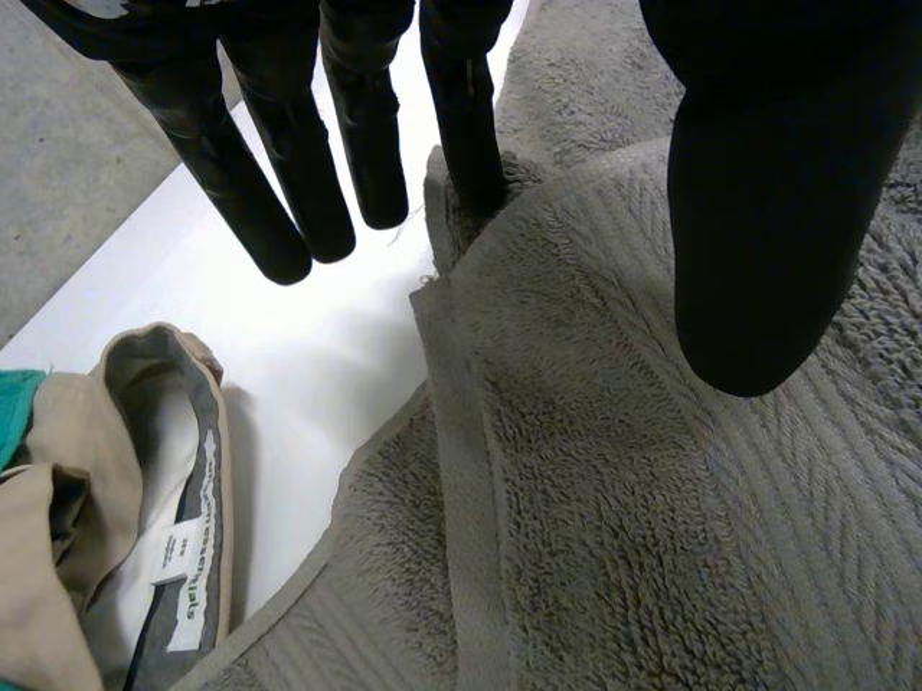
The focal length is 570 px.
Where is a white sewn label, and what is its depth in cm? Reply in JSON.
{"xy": [180, 539], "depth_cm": 19.9}
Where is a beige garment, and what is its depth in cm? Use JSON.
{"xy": [46, 655], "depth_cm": 16.6}
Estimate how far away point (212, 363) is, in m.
0.21
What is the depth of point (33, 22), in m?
0.46
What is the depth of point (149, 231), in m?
0.46
